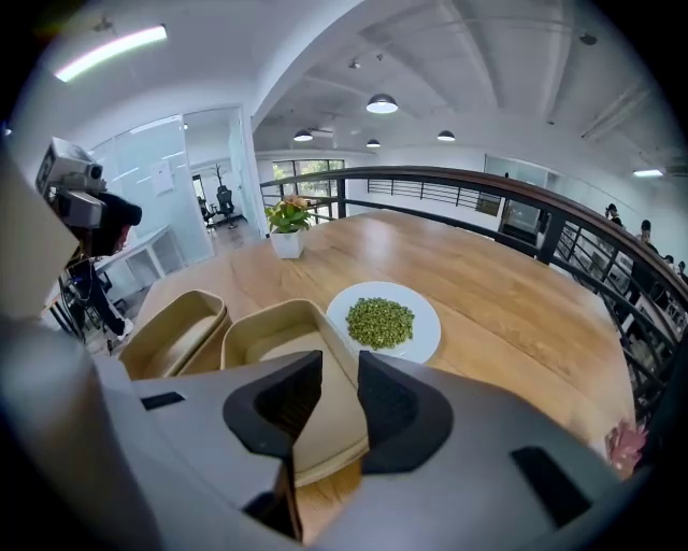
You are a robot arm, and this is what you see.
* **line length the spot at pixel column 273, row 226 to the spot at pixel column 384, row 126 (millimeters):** 6625
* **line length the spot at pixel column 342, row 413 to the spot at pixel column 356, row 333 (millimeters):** 95
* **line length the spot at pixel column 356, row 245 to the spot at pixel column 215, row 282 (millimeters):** 361
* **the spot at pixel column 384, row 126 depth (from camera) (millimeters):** 4465
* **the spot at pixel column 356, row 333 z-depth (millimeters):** 199
